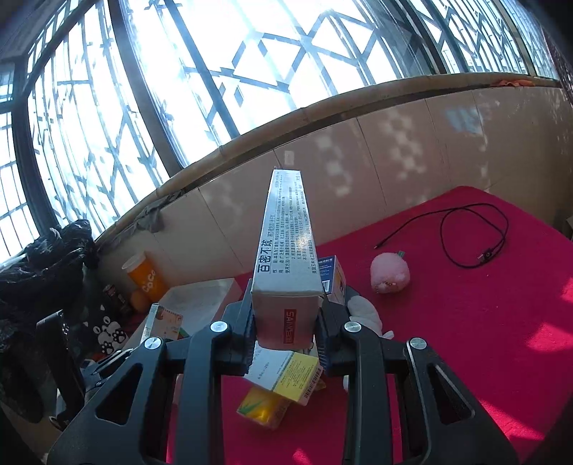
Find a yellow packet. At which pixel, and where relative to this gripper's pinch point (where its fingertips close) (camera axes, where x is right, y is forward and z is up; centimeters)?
(263, 407), offset (-2.5, 6.6, -16.4)

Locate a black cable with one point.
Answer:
(487,254)

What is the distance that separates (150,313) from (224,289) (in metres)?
0.299

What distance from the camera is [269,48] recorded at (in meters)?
0.525

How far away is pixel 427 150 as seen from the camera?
16.81 inches

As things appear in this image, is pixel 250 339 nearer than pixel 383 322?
Yes

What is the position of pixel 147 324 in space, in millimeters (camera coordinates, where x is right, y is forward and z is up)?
(-160, 207, -107)

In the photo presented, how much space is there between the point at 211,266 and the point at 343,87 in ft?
2.211

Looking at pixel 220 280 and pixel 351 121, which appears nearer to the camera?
pixel 351 121

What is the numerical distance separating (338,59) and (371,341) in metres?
0.775

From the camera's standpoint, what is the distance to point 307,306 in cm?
8.6

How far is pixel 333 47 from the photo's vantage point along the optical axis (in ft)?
1.692

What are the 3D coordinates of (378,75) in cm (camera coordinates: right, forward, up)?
(31.4, 54.2, 52.6)

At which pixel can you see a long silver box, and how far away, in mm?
(286,246), 108 mm

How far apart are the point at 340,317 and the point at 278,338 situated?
1.23 inches

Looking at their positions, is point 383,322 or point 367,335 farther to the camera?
point 383,322

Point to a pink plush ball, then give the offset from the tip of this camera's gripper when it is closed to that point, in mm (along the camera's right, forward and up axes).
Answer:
[390, 273], offset (152, 159, -20)

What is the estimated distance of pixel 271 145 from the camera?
0.487m

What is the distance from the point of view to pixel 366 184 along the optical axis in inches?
18.59

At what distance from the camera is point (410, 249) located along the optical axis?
362 mm

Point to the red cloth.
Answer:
(483, 322)

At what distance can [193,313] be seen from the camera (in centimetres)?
48.7
